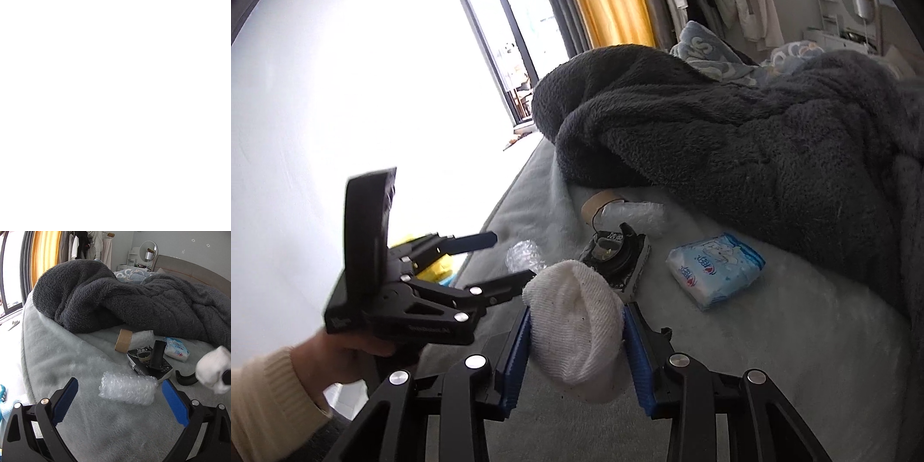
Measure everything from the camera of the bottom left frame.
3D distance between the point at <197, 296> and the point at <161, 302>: 18.9cm.
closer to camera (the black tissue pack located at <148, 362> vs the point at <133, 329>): The black tissue pack located at <148, 362>.
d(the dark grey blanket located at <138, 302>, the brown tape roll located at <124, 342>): 10.3cm.
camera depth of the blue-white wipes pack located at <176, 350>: 19.5cm.
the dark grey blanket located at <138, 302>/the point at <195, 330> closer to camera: The dark grey blanket located at <138, 302>.
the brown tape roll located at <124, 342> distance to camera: 17.7cm.
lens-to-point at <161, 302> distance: 27.7cm.
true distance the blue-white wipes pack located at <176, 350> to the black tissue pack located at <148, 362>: 7.6cm.
